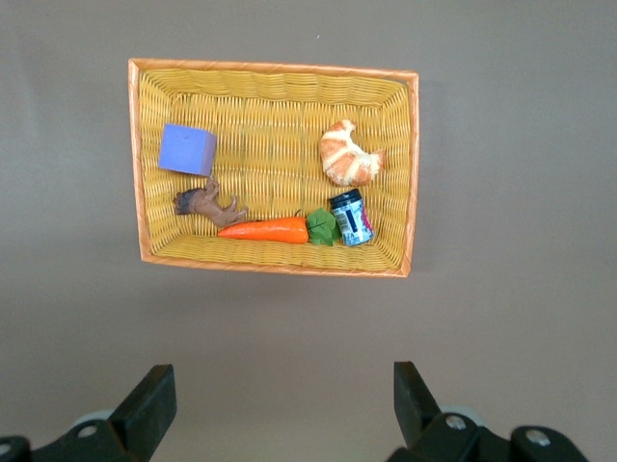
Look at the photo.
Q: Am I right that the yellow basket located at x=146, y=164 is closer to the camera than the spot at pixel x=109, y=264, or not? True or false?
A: True.
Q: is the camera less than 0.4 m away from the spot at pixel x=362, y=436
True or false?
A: False.
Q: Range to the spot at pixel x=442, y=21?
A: 54.7 cm.
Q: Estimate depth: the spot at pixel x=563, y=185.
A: 57.7 cm.
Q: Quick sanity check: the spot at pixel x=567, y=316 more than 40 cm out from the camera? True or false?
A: True.
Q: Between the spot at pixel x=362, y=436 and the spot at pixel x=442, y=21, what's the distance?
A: 68.3 cm.
